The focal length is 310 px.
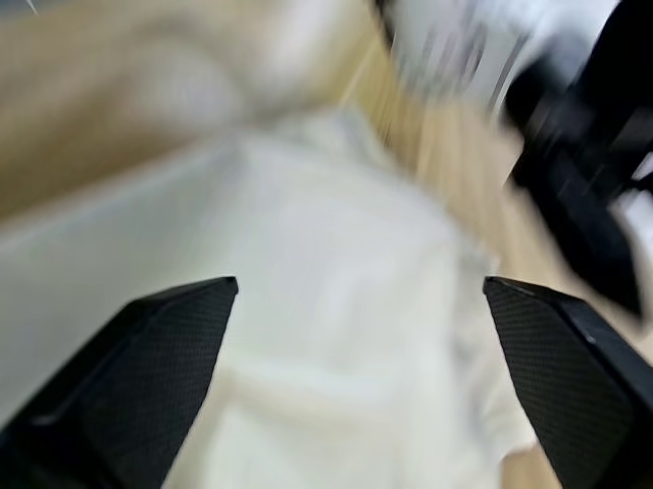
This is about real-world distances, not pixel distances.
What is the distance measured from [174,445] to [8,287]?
0.095m

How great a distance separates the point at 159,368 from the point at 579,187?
0.172 meters

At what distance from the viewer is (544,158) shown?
0.494ft

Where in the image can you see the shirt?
(327, 306)

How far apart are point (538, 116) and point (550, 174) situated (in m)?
0.031

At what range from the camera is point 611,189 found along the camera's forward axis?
0.135m

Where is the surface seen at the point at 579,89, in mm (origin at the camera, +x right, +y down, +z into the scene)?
(109, -78, 137)

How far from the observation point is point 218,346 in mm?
90

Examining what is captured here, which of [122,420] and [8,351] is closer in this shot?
[122,420]

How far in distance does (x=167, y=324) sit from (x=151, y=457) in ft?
0.085

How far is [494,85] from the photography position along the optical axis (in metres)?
0.165

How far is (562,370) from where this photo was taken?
0.064 meters

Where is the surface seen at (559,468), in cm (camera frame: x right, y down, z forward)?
(4.8, 4.4, 6.5)

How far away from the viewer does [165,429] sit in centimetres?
6.5

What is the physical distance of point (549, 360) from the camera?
0.069 metres

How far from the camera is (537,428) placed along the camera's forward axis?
7.4 centimetres

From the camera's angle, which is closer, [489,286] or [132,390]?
[132,390]
